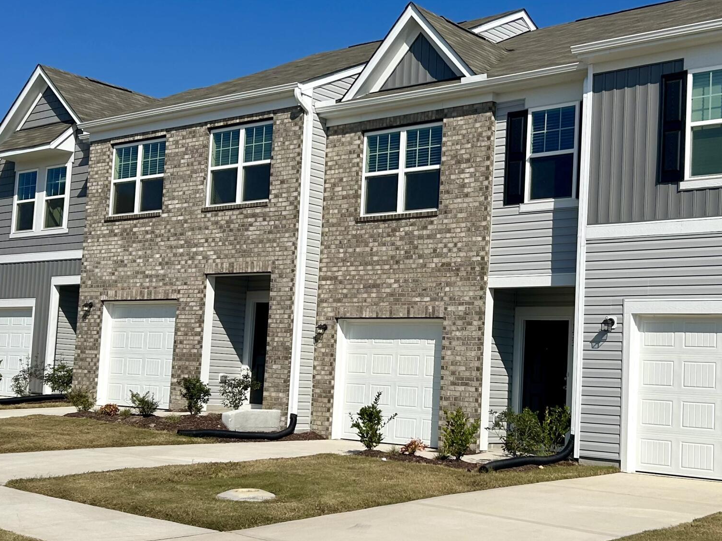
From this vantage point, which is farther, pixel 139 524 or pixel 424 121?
pixel 424 121

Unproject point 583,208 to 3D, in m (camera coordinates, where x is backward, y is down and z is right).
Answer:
(-16.56, -0.98, 3.52)

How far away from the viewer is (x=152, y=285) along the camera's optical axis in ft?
76.2

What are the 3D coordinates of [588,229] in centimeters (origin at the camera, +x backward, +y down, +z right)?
(-1646, -65, 358)

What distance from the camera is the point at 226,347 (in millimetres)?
22521

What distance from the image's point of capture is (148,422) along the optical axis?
20.9m

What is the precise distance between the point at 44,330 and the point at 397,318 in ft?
35.3

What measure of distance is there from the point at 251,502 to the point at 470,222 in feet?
26.6

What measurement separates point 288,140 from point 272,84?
2.31 m

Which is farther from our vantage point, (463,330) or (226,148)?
(226,148)

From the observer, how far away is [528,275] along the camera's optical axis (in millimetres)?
17748

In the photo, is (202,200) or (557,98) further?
(202,200)

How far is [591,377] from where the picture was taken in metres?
16.2

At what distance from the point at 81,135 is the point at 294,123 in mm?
7101

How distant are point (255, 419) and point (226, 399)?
7.17 ft

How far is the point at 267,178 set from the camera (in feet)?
71.0

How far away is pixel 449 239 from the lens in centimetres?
1882

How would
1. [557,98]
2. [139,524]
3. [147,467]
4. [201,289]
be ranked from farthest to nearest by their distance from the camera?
1. [201,289]
2. [557,98]
3. [147,467]
4. [139,524]

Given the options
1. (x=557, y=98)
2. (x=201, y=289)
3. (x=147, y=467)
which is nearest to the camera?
(x=147, y=467)

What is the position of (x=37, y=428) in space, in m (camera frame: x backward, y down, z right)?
(-18.95, 2.81, -5.74)

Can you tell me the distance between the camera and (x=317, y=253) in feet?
68.9

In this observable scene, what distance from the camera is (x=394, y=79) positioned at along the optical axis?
20.5 m

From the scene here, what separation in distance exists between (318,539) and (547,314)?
372 inches
